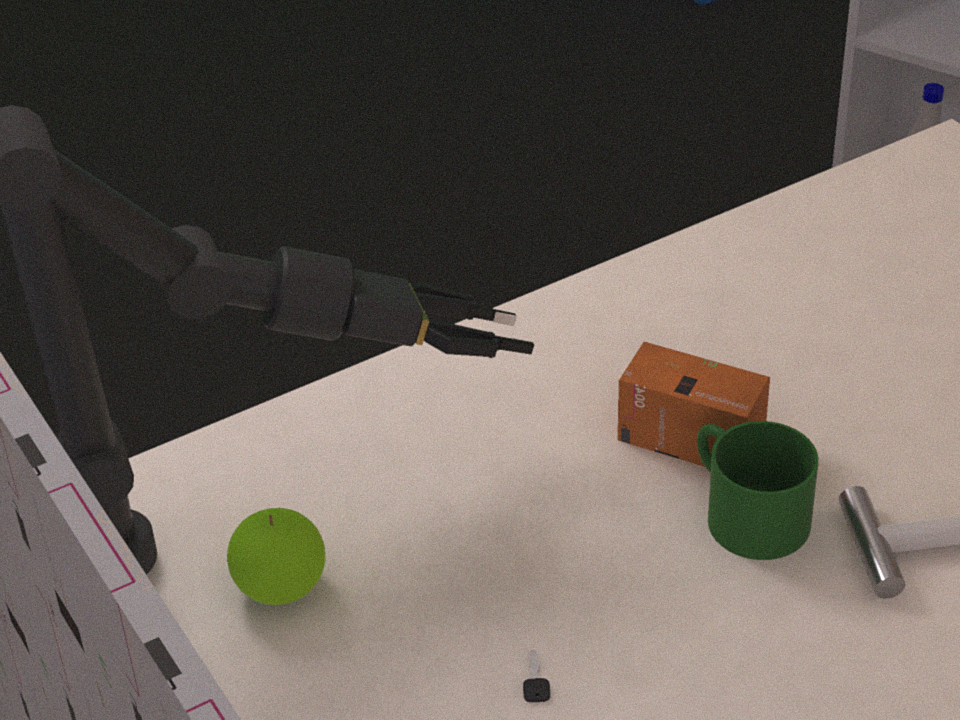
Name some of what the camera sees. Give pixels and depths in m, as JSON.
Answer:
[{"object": "box", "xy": [684, 400], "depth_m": 1.721}, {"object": "hammer", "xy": [890, 539], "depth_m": 1.656}]

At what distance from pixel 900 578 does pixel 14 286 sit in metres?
2.231

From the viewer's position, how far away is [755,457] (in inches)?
67.45

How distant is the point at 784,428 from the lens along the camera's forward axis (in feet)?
5.520

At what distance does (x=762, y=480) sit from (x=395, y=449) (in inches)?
13.35

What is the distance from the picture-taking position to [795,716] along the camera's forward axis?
154.3 centimetres

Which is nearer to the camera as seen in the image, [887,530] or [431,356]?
[887,530]

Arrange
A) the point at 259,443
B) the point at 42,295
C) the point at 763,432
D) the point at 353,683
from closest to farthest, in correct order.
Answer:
the point at 42,295, the point at 353,683, the point at 763,432, the point at 259,443

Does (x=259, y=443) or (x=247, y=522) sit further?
(x=259, y=443)

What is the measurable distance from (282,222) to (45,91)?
2.317ft

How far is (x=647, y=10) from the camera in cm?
413.0

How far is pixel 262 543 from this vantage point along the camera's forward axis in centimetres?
160.5

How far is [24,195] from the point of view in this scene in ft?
4.589

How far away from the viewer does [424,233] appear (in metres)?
3.558

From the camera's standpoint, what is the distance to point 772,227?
2031 millimetres

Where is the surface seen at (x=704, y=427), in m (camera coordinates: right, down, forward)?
(0.199, 0.060, 1.708)

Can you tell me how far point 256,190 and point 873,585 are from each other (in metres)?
2.246

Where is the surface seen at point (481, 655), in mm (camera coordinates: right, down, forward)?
(1, 246, 1602)
